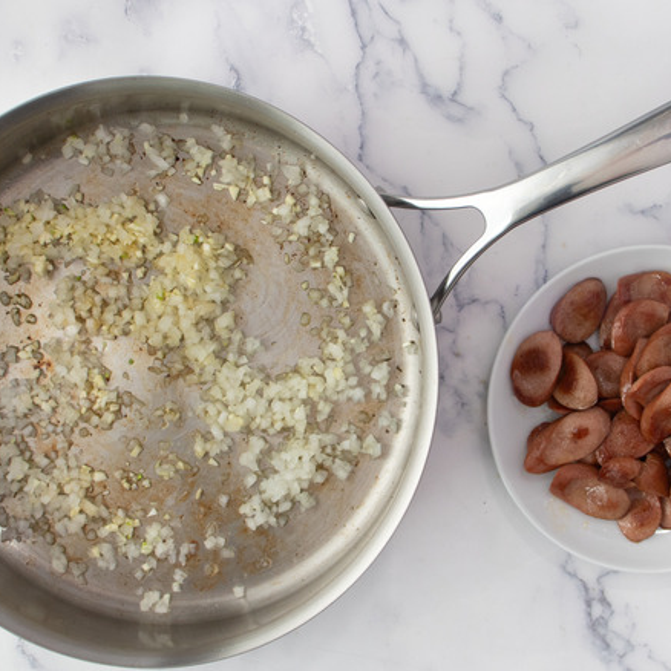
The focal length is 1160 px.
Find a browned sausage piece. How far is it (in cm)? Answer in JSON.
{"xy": [589, 492], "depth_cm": 56.6}
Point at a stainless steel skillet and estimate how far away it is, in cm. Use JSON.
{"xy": [267, 307], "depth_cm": 57.4}
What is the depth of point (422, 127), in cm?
59.4
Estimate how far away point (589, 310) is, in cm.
56.7
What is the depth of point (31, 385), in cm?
57.5
